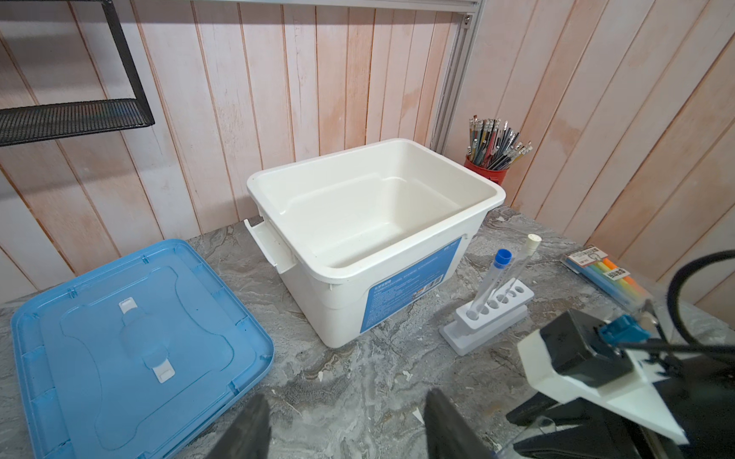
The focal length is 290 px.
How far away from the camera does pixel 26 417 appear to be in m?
0.29

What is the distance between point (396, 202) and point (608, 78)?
1.545ft

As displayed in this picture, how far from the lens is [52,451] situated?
0.27 m

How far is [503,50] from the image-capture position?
735 mm

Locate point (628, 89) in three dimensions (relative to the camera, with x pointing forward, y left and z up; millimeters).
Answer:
(601, -495, 248)

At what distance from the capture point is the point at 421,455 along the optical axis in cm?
32.0

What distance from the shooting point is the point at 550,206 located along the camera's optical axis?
76.0 cm

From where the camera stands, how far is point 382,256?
0.31 metres

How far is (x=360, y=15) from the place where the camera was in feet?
1.92

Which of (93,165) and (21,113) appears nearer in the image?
(21,113)

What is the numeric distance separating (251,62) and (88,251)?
0.40m

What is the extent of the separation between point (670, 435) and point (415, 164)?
0.45 meters

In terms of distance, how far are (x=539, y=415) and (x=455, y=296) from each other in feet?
0.87

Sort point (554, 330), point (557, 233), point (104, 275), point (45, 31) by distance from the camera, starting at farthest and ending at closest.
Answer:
point (557, 233) → point (104, 275) → point (45, 31) → point (554, 330)

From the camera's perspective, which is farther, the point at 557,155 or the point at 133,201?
the point at 557,155

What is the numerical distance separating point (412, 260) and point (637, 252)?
1.942 feet

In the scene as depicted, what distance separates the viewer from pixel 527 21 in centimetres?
68.6

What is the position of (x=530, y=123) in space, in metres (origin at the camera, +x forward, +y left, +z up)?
(0.740, -0.391, 0.237)

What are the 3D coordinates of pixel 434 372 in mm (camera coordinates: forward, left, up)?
(398, -91, -187)

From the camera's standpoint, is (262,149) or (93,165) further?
(262,149)

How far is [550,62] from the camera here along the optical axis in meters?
0.68

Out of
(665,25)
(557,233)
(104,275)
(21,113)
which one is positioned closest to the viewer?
(21,113)

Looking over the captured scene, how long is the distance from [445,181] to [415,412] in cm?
34.1
